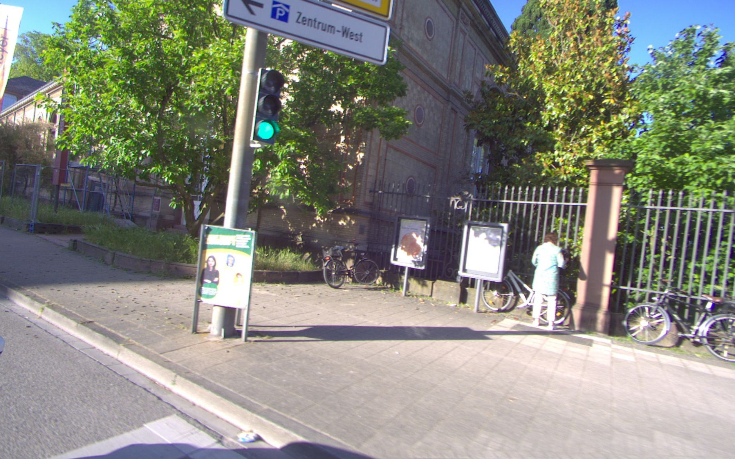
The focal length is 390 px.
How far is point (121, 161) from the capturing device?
27.8 feet

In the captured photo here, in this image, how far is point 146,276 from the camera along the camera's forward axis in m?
7.64

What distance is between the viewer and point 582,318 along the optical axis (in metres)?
7.21

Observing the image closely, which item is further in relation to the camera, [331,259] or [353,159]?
[353,159]

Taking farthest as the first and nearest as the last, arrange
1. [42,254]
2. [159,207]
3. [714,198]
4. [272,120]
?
[159,207]
[42,254]
[714,198]
[272,120]

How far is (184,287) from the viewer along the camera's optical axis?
7055 millimetres

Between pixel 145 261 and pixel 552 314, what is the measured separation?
8.08m

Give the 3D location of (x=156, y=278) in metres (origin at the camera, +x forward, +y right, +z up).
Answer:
(7.57, -4.16, -0.93)

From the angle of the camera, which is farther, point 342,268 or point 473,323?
point 342,268

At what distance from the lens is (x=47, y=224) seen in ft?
41.5

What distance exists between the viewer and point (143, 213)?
17002 mm

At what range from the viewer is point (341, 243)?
10.1 meters

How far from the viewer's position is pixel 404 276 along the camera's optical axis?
9518 mm

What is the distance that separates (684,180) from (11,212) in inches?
799

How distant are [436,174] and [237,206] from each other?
984cm

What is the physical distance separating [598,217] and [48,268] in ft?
34.6

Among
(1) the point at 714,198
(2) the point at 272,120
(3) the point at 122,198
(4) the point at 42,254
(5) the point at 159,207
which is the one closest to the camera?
(2) the point at 272,120

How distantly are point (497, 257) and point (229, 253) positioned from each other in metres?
5.37

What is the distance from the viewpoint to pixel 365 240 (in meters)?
10.3

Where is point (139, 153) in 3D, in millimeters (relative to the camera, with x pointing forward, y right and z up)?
(8090, -4755, 1516)

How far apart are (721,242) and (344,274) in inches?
308

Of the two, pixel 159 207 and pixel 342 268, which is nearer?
pixel 342 268

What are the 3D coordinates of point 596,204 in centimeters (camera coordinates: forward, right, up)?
(725, 429, 45)
